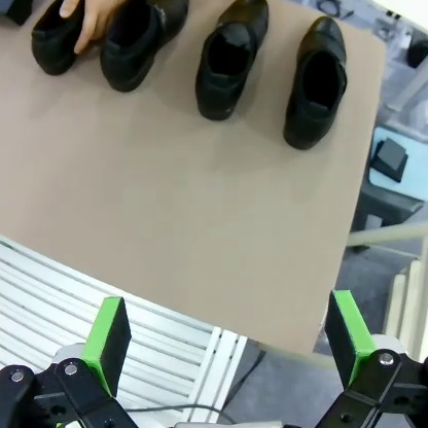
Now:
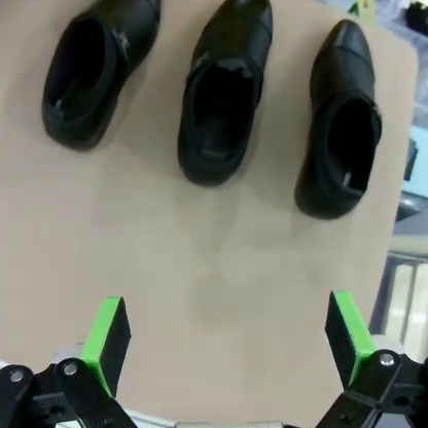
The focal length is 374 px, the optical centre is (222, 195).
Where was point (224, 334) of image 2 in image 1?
[222, 234]
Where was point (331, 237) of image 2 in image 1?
[312, 166]
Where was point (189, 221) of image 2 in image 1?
[200, 145]
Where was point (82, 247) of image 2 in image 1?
[115, 158]
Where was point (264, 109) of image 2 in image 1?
[261, 74]
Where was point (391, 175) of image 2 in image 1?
[360, 128]
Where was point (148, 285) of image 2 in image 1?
[164, 189]
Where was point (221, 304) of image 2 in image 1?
[221, 208]
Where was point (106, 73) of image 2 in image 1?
[150, 32]
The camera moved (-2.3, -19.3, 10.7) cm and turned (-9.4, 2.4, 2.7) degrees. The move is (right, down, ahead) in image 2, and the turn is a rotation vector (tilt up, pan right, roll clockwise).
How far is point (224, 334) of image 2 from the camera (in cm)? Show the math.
Same point in image 1: (222, 234)
Lens distortion: too large to triangulate
Depth ≈ 41.6 cm
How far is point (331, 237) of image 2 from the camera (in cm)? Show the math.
Same point in image 1: (312, 166)
Lens distortion: small
With the camera's turn undone = (312, 166) rotated by (9.4, -2.4, -2.7) degrees = (295, 100)
Shift in y = 100 - 237 = -137 px
Pixels from centre = 100 - 195 = -95 px
Depth = (focal length * move down - pixels from centre * move ahead) / shift = (374 * (-19.3) - (-95) * 10.7) / (-137) = (-7218.2 - (-1016.5)) / (-137) = -6201.7 / (-137) = 45.3 cm
